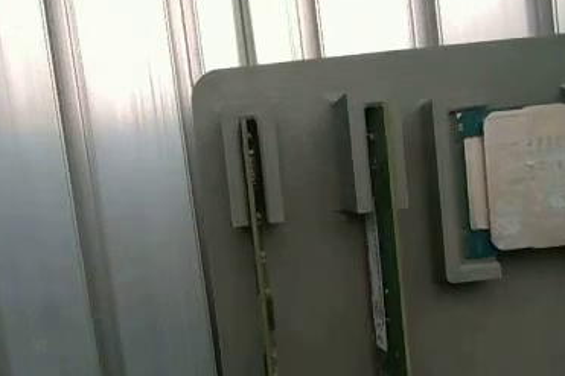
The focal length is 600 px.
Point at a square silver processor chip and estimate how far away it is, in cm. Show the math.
Pixel: (553, 175)
Endpoints: (540, 106), (550, 246)
Span in the image = sqrt((550 - 540)^2 + (246 - 106)^2) = 140 px
Physical span: about 4.3 cm
Depth = focal length * physical span / span in the image = 600 * 4.3 / 140 = 18.4 cm
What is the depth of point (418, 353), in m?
0.202
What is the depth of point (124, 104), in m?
0.203
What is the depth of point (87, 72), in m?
0.202
